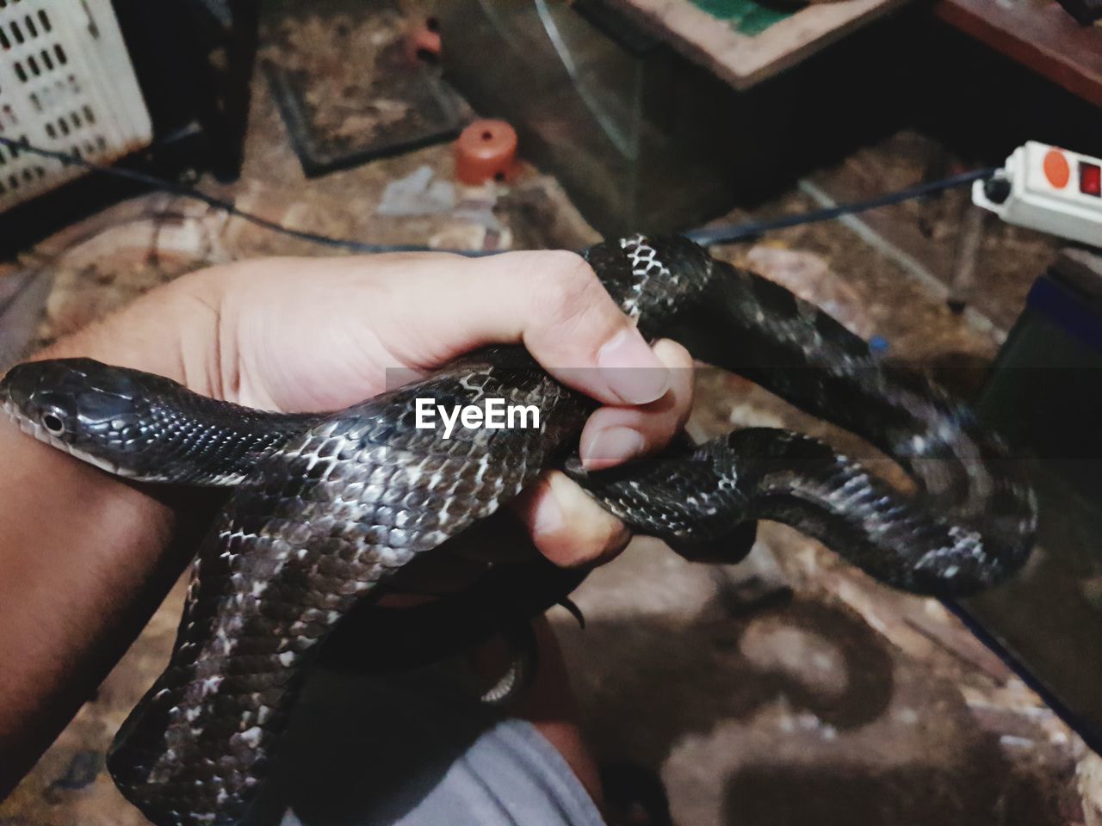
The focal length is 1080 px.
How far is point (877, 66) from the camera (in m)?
0.799
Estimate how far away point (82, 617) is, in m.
0.398
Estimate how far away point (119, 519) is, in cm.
41.8
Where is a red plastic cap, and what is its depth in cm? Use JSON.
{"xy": [485, 152], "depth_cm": 79.9}
